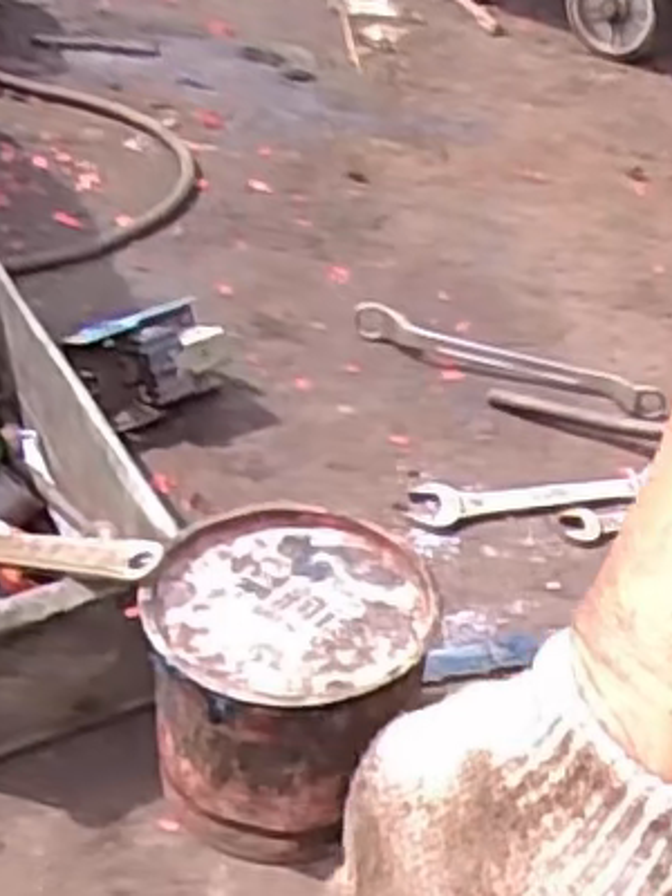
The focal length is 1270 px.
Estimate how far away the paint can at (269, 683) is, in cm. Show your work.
Edge pixels: (288, 503), (288, 865)
Real size ≈ 16.2 cm
Size in the image = 865 - 503 = 362 px
Depth = focal length · real size / size in the image = 1270 · 16.2 / 362 = 56.8 cm
